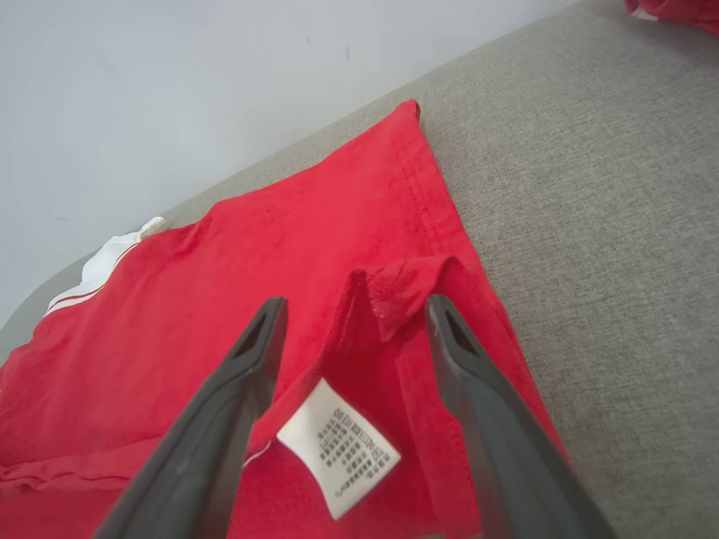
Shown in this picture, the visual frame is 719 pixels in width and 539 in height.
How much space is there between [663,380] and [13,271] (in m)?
0.974

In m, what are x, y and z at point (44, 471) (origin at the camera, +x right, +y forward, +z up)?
(-0.174, 0.200, -0.112)

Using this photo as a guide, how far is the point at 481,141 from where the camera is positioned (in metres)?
0.196

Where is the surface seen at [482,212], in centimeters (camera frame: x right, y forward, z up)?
(5.6, 16.6, 2.6)

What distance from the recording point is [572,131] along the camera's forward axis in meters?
0.170

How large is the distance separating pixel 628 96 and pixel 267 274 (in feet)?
0.666

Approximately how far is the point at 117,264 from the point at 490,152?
0.299 meters

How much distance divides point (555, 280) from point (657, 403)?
49 mm

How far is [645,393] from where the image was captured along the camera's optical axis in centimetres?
10.5

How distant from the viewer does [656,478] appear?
0.312ft

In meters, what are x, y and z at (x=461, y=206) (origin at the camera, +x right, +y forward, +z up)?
(0.049, 0.174, 0.030)

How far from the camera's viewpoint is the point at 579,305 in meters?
0.126

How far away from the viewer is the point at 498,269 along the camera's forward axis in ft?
0.482

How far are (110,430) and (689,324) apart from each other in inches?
10.29

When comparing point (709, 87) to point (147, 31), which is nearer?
point (709, 87)

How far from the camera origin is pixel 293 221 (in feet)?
0.747

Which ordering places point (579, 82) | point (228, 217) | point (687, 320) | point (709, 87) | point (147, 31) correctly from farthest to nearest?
point (147, 31), point (228, 217), point (579, 82), point (709, 87), point (687, 320)

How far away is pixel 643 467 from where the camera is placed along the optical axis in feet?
0.319

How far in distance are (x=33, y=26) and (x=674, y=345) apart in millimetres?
605

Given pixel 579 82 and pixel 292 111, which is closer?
pixel 579 82

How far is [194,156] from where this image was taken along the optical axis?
0.515 m

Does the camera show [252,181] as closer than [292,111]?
Yes

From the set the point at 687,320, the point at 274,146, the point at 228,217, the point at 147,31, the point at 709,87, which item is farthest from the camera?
the point at 274,146
